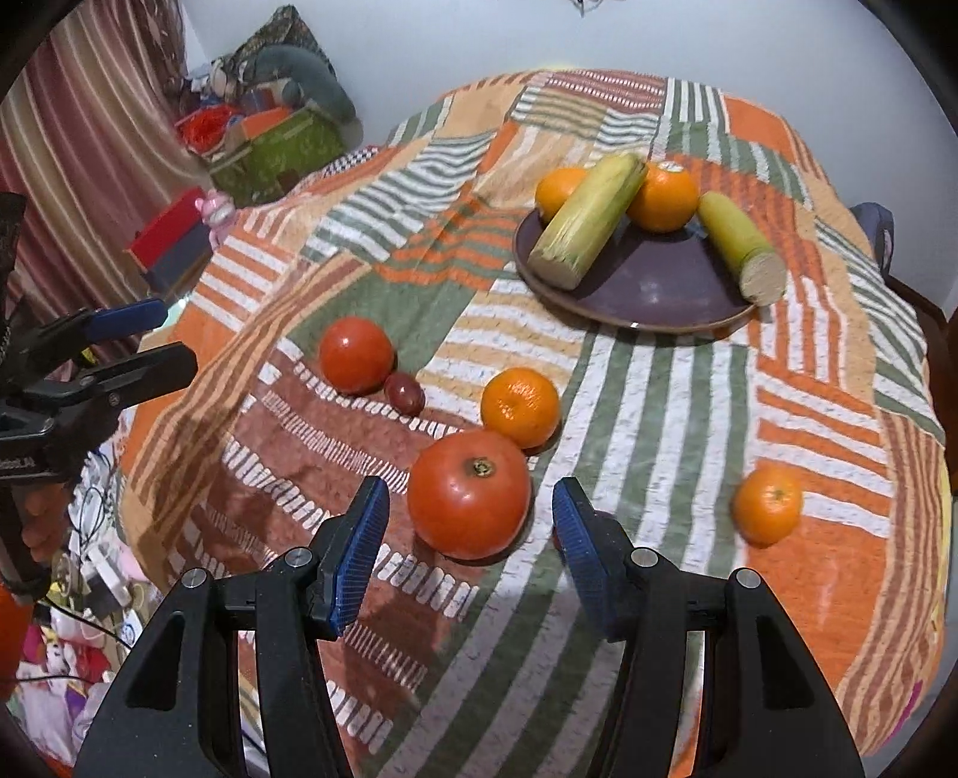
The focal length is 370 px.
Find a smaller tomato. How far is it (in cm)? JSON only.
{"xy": [355, 355], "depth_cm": 20.2}
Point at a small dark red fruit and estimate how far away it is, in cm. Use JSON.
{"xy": [405, 392], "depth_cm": 19.2}
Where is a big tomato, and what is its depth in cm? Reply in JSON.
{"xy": [470, 501], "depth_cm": 12.2}
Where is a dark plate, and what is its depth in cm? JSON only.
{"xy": [653, 288], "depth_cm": 21.2}
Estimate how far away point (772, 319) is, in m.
0.175
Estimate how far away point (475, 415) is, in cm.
18.8
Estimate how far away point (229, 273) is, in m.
0.313
